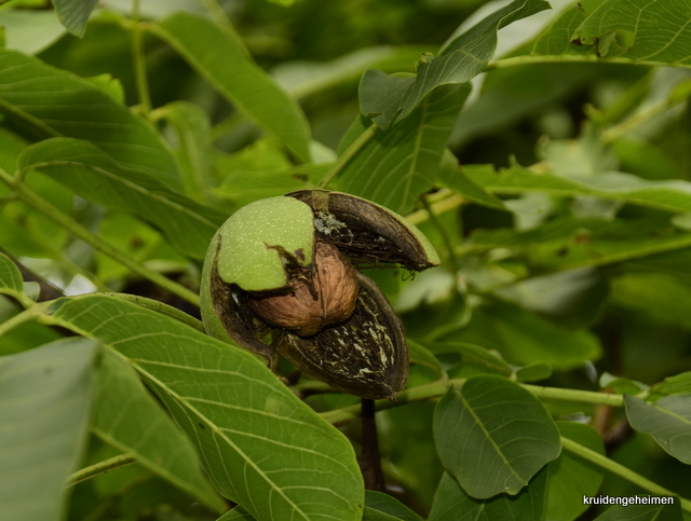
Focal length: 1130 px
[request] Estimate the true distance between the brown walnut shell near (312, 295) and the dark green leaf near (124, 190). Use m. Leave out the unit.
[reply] 0.101
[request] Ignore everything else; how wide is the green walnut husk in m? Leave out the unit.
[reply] 0.050
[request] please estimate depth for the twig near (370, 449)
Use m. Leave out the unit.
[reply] 0.345
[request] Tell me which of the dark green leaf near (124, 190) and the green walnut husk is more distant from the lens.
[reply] dark green leaf
